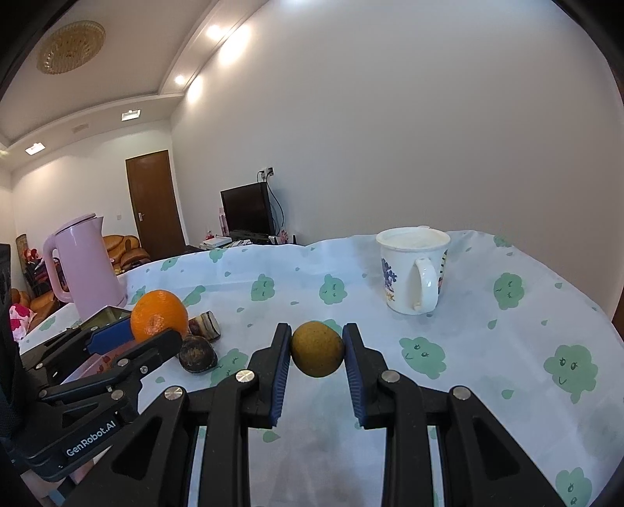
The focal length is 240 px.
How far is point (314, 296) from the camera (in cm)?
37.3
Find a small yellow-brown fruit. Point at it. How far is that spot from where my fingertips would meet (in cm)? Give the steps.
Where the fingertips would meet: at (317, 335), depth ≈ 12.9 cm
Small yellow-brown fruit: at (317, 349), depth ≈ 10.3 cm
Ahead = object depth - fingertip depth = 10.3 - 12.9 = -2.6 cm
Right of the fingertips ≈ 0.0 cm
Down from the fingertips ≈ 0.0 cm
Distance = √(ahead² + right² + down²) = √((-2.6)² + 0.0² + 0.0²) = 2.6 cm
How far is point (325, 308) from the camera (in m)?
0.335
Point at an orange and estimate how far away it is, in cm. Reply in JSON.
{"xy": [159, 310], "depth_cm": 13.3}
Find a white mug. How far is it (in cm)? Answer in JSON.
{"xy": [412, 252], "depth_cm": 25.3}
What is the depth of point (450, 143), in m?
0.896
